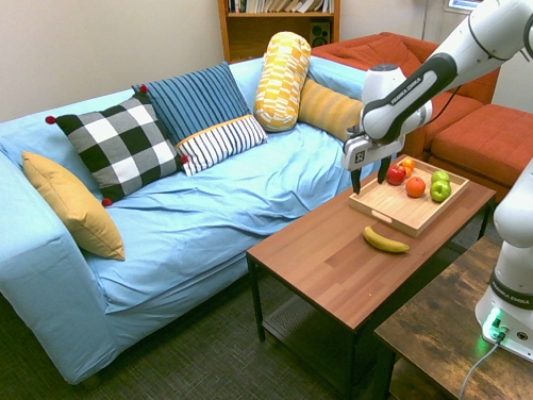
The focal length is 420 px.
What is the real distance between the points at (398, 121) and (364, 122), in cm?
8.2
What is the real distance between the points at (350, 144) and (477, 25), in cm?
41.0
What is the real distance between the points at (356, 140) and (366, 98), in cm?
10.9
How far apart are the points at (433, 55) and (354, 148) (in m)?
0.324
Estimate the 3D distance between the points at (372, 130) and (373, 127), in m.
0.008
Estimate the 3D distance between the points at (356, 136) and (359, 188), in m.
0.165
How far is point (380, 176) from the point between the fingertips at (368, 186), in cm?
4.6
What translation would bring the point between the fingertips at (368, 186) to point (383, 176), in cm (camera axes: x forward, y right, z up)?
-0.2, 4.2, 3.0
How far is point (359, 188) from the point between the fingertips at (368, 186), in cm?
5.2
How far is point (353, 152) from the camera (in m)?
1.052
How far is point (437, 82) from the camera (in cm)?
79.0
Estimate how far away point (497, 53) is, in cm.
74.8
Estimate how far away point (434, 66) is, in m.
0.782
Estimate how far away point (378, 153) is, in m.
1.115
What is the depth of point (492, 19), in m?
0.710
